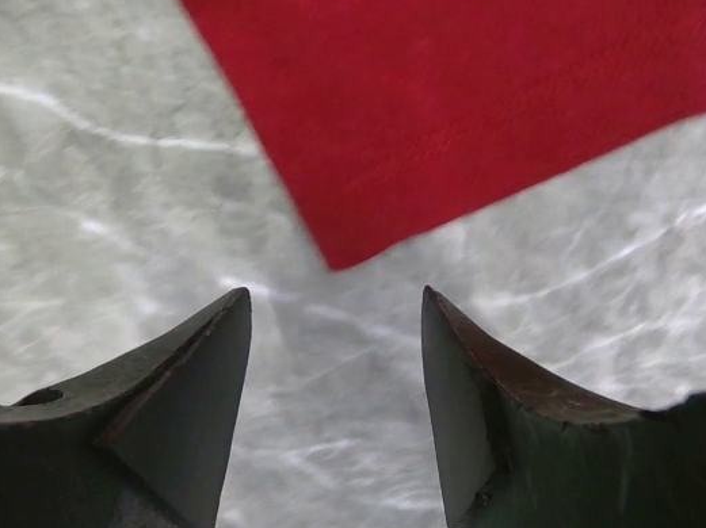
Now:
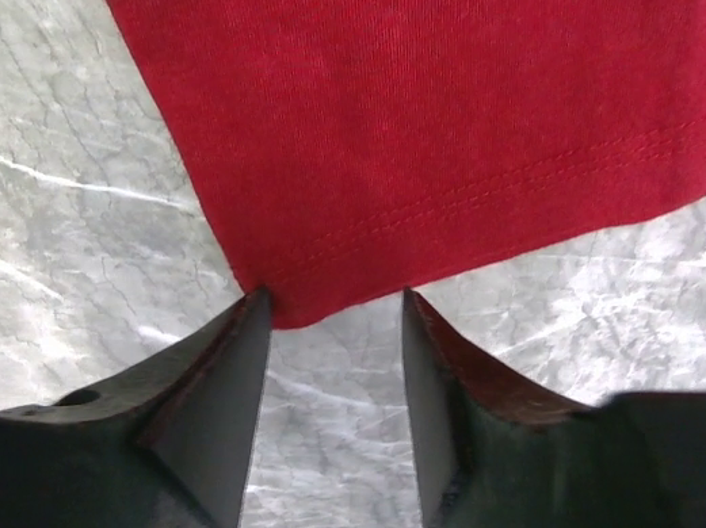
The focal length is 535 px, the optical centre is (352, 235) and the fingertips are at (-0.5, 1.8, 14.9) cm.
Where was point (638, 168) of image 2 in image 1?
[698, 48]
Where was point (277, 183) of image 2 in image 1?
[325, 113]
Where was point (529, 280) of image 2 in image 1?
[598, 192]
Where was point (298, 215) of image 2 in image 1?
[350, 144]
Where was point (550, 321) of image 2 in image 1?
[629, 238]
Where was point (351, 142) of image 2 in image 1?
[392, 64]
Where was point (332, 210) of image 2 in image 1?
[382, 135]
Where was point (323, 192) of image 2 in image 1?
[370, 118]
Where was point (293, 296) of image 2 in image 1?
[352, 233]
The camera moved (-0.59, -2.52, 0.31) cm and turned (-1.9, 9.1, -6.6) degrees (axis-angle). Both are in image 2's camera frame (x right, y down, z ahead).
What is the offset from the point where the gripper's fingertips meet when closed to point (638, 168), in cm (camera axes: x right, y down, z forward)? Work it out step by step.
In image 1: (698, 48)
Lens distortion: small
Without the rotation = (698, 48) rotated by (1.9, -9.1, 6.6) degrees = (609, 78)
Shift in y = 78 - 168 = -90 px
Pixels from centre = 78 - 235 = -157 px
Depth = (focal length × move down - pixels from centre × move ahead) / shift = (535 × (-2.52) - (-157) × 0.31) / (-90) = (-1348.2 - (-48.67)) / (-90) = -1299.53 / (-90) = 14.4 cm
Right of the camera = (x - centre x) × depth / focal length = (638 - 352) × 14.4 / 535 = 7.7 cm
Down from the camera = (y - centre y) × depth / focal length = (168 - 235) × 14.4 / 535 = -1.8 cm
Offset = (right, down, depth) - fingertips = (7.7, -1.8, 14.4) - (-0.5, 1.8, 14.9) = (8.2, -3.6, -0.5) cm
Between the fingers? no
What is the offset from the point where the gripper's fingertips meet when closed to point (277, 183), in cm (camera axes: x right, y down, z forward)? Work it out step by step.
In image 1: (325, 113)
Lens distortion: small
Without the rotation = (325, 113) rotated by (1.9, -9.1, 6.6) degrees = (254, 84)
Shift in y = 84 - 183 = -99 px
Pixels from centre = 84 - 235 = -151 px
Depth = (focal length × move down - pixels from centre × move ahead) / shift = (535 × (-2.52) - (-151) × 0.31) / (-99) = (-1348.2 - (-46.81)) / (-99) = -1301.39 / (-99) = 13.1 cm
Right of the camera = (x - centre x) × depth / focal length = (277 - 352) × 13.1 / 535 = -1.8 cm
Down from the camera = (y - centre y) × depth / focal length = (183 - 235) × 13.1 / 535 = -1.3 cm
Offset = (right, down, depth) - fingertips = (-1.8, -1.3, 13.1) - (-0.5, 1.8, 14.9) = (-1.3, -3.1, -1.8) cm
Between the fingers? no
